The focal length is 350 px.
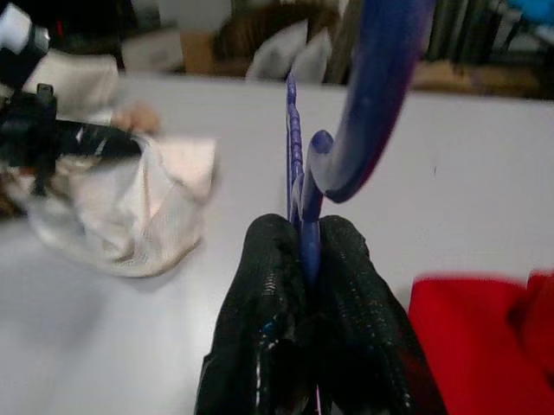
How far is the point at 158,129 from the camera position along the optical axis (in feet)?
1.688

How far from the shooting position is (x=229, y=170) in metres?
0.405

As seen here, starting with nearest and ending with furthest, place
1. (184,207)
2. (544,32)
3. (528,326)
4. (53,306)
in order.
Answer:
(528,326) < (53,306) < (184,207) < (544,32)

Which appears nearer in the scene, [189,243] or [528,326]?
[528,326]

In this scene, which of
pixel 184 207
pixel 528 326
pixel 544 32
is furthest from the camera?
pixel 544 32

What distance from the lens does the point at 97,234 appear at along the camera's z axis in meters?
0.275

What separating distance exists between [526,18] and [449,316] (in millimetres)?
1343

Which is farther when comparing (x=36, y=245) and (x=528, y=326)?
(x=36, y=245)

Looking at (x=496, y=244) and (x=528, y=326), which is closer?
(x=528, y=326)

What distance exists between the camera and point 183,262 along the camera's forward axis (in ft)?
0.933

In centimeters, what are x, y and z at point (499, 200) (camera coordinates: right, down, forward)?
(22.4, -0.5, 34.4)

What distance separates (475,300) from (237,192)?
0.779ft

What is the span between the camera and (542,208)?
330 millimetres

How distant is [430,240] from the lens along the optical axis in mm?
297

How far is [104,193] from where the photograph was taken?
29.8cm

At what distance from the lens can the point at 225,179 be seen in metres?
0.390

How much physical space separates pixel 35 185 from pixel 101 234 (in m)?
0.081

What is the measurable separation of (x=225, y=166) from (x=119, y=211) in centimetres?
15.5

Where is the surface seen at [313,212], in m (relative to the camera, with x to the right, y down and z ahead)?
(0.009, 0.002, 0.078)

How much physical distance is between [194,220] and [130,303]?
3.65 inches

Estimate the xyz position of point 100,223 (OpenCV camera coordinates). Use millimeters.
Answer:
(-138, 15, 279)

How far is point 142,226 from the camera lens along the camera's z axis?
28.4 cm

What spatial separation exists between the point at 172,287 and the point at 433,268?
20.1 cm
